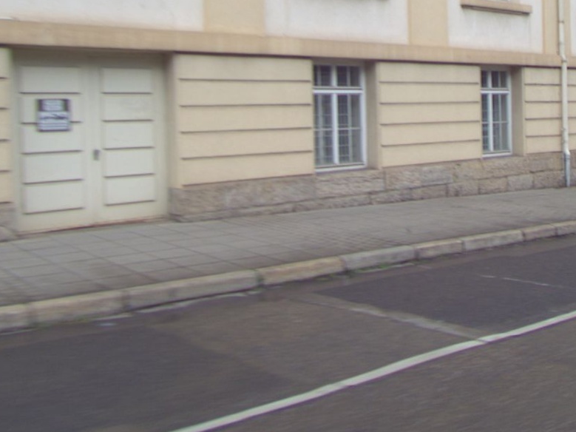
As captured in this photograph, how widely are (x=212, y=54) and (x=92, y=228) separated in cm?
306

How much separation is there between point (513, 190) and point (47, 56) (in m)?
9.92

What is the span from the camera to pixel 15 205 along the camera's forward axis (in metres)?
10.3

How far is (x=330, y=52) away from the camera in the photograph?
12555mm

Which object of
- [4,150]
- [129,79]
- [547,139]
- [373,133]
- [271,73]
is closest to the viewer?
[4,150]

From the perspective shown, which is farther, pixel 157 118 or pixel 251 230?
pixel 157 118

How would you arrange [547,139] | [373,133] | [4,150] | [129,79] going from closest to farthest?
1. [4,150]
2. [129,79]
3. [373,133]
4. [547,139]

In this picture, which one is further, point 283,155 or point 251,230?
point 283,155

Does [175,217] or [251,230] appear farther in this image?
[175,217]

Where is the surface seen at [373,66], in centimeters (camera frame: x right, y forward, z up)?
(160, 1348, 269)

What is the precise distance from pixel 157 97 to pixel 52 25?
1.99 metres

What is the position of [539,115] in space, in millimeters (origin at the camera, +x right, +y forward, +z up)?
(5797, 16378, 2186)

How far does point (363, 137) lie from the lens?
543 inches

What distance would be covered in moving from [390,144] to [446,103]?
178 cm

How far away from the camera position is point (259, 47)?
11.8 metres

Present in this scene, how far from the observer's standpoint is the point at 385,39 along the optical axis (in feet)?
44.6

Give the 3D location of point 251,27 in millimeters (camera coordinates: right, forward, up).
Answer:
(-603, 11767, 2946)

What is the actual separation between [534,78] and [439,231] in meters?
7.70

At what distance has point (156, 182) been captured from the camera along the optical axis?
11446 mm

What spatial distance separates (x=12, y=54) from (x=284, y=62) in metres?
4.19

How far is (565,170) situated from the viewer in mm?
16954

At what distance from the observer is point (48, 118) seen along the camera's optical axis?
1038cm

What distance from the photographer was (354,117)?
1404 cm
